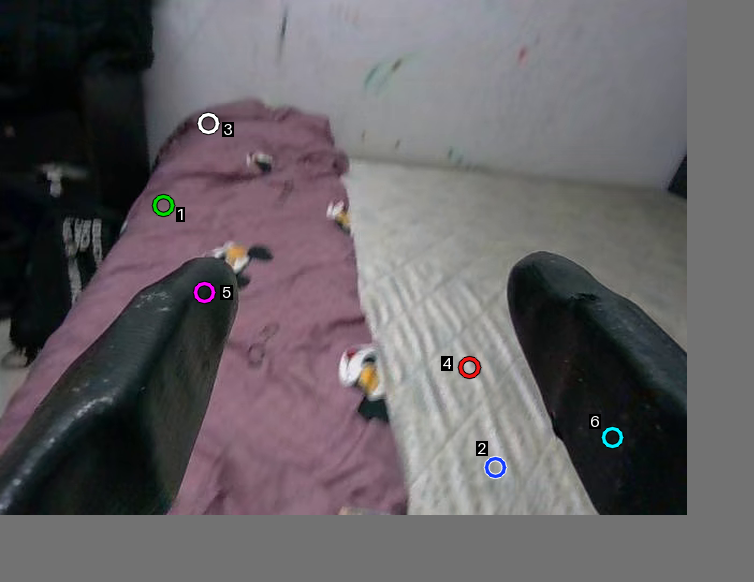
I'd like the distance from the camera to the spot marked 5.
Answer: 84 mm.
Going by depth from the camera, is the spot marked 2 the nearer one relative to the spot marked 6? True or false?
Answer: False.
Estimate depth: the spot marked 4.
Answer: 646 mm.
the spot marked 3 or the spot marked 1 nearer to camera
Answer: The spot marked 1.
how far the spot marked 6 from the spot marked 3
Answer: 1274 mm.
